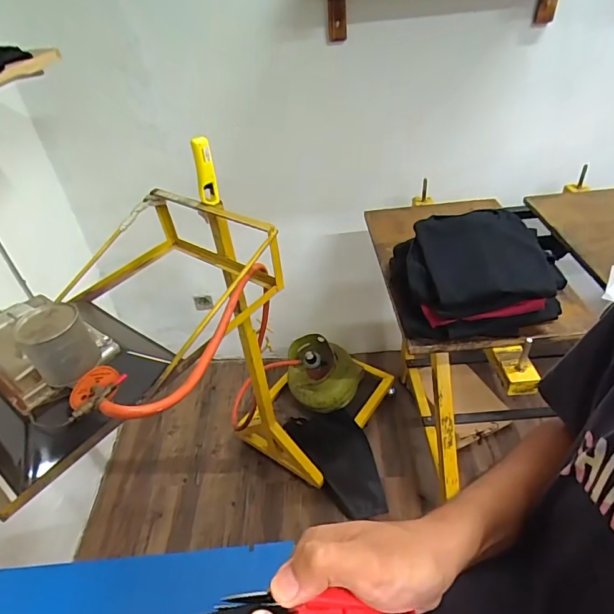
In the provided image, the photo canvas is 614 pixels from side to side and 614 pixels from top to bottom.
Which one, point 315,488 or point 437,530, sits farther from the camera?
point 315,488

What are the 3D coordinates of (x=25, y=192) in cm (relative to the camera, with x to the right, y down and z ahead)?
(-86.9, -35.3, 134.8)

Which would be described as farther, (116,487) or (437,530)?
(116,487)

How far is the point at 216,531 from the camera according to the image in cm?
150.9

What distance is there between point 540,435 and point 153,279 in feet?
5.29

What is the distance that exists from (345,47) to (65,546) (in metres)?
1.72

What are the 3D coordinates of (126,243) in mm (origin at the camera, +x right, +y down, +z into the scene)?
(-677, -240, 1642)

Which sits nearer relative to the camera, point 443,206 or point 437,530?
point 437,530

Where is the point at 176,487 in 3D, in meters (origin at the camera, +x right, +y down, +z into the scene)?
(-0.476, 0.655, 1.590)

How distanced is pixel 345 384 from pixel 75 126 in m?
1.26

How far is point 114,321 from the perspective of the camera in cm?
90.5

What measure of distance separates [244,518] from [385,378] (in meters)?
0.74

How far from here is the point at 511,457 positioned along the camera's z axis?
14.52 inches

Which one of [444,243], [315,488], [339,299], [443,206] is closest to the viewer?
[444,243]

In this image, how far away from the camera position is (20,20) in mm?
1264

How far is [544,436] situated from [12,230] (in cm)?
141.6

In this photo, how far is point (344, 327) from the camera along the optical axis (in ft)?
6.48

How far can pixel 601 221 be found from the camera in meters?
1.22

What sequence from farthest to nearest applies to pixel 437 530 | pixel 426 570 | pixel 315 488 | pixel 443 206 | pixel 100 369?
pixel 315 488, pixel 443 206, pixel 100 369, pixel 437 530, pixel 426 570

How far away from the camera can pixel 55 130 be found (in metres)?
1.47

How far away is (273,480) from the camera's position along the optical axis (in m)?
1.56

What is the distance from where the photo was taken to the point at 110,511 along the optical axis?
1.52 meters

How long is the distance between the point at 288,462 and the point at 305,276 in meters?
0.73
